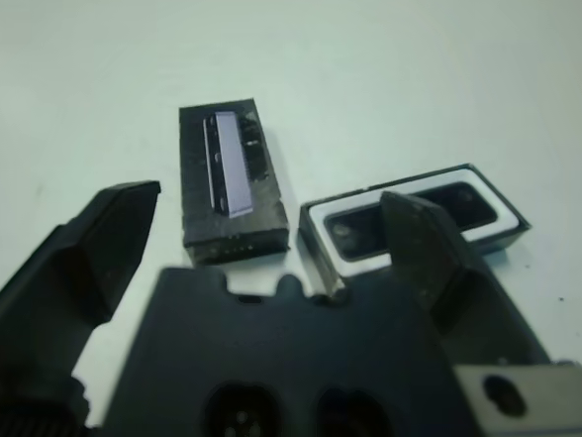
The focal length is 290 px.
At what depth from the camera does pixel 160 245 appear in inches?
7.14

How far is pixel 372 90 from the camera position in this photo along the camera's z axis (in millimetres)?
270

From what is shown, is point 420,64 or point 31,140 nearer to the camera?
point 31,140

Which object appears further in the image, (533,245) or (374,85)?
(374,85)

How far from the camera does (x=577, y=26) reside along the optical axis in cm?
34.9

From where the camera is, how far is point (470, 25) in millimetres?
337

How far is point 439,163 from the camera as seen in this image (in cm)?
22.5

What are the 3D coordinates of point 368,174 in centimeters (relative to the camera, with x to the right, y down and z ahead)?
(5.6, -3.2, 21.8)

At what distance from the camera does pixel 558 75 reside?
0.291m

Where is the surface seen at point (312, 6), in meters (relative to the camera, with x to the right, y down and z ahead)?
(0.026, -0.256, 0.355)

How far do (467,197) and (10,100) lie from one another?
0.394 meters

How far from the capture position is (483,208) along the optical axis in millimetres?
176

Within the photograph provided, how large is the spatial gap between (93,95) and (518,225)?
1.129 feet

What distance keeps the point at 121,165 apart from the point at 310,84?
7.09 inches

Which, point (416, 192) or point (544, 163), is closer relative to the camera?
point (416, 192)

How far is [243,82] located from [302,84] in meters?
0.055

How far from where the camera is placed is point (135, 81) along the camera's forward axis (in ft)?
0.893
